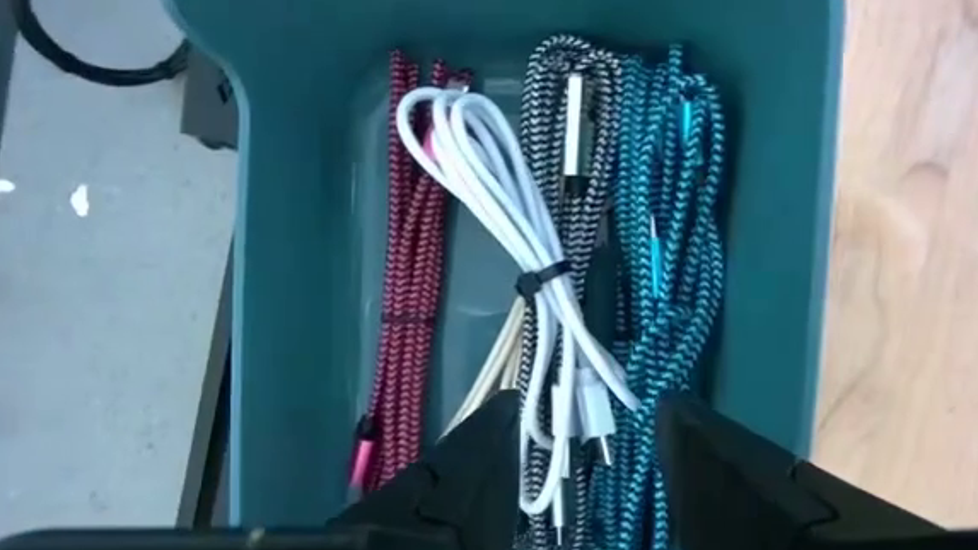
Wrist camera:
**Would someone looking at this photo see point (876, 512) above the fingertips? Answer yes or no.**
no

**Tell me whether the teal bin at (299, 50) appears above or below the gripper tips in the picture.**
above

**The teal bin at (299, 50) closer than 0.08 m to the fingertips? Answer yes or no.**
no

